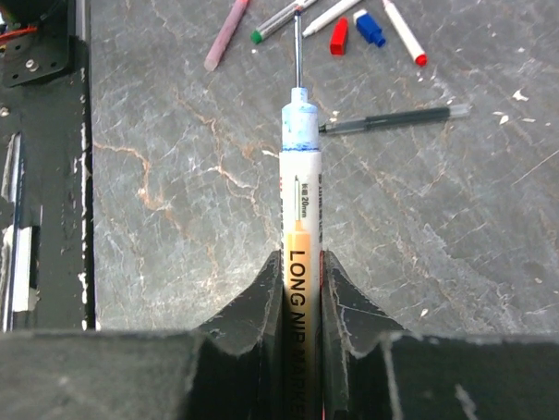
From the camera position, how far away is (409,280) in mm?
258

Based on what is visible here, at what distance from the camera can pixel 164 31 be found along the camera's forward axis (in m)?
0.405

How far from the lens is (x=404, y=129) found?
0.303 metres

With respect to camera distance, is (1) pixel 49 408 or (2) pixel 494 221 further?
(2) pixel 494 221

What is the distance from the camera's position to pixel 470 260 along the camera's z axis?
0.254 meters

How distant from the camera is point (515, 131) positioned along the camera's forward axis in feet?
0.925

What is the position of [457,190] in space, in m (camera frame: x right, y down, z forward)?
(0.127, -0.014, 0.274)

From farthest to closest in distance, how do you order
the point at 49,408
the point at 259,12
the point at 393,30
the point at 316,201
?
1. the point at 259,12
2. the point at 393,30
3. the point at 316,201
4. the point at 49,408

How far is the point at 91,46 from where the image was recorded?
16.68 inches

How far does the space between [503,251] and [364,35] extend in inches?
8.41

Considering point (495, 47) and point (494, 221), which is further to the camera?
point (495, 47)

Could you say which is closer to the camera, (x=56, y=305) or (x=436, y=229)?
(x=436, y=229)

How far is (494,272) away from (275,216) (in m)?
0.154

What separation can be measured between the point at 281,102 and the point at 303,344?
0.267 meters

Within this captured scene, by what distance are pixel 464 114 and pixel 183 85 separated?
0.243 m

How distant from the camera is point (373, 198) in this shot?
286 mm

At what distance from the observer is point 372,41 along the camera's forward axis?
0.340 m

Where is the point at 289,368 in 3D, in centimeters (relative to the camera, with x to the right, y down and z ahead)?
(0.3, 4.2, 10.5)

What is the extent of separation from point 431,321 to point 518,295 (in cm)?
5.7

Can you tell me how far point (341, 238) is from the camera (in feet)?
0.917

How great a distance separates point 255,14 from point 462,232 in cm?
28.1

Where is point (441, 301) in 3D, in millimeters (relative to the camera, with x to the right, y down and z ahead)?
(104, 58, 248)

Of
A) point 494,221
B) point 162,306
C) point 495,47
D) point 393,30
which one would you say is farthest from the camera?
point 393,30
